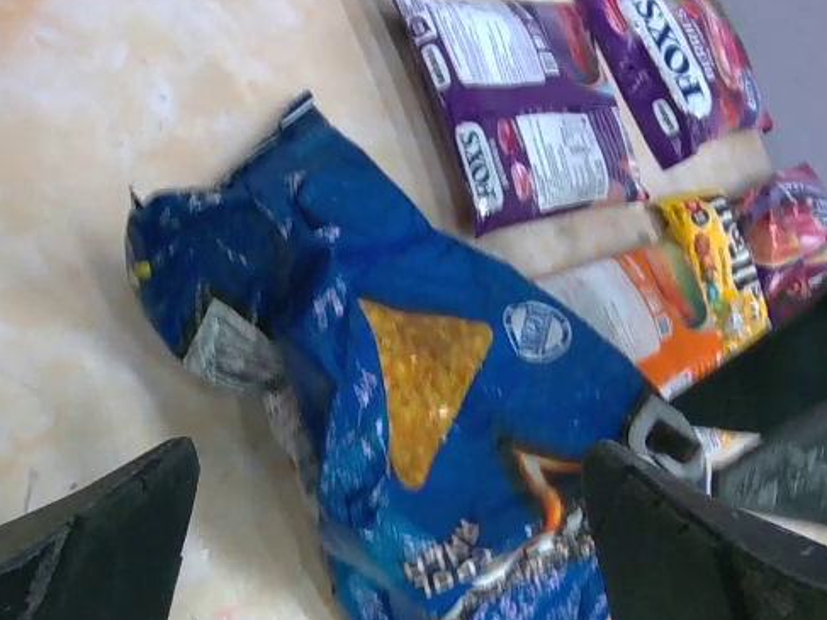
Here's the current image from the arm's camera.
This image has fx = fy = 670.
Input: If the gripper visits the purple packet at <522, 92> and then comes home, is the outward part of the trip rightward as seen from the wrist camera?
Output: yes
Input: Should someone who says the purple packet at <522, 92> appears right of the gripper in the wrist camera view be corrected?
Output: no
